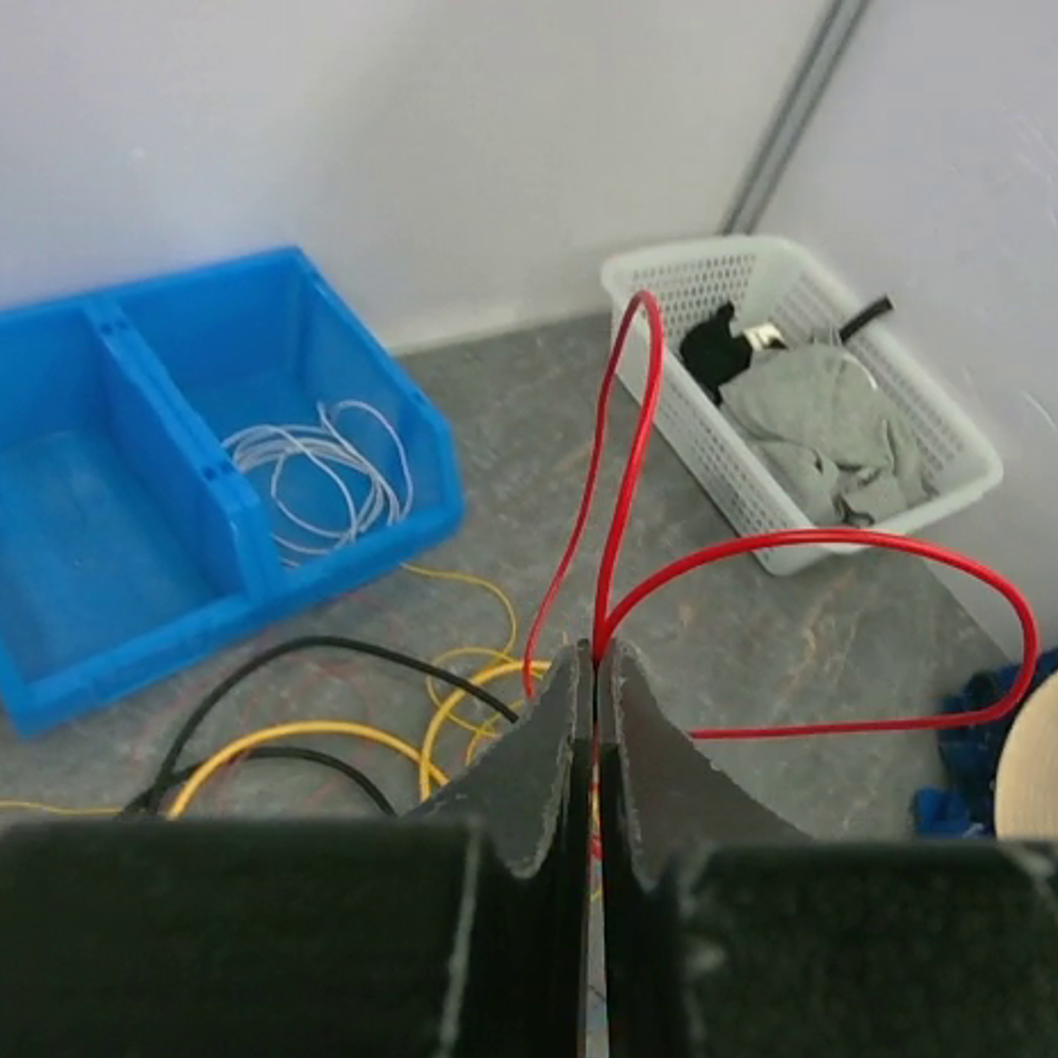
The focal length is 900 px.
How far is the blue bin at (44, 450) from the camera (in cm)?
59.7
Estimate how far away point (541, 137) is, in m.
0.73
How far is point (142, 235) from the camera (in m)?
0.60
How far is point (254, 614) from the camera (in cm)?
56.4
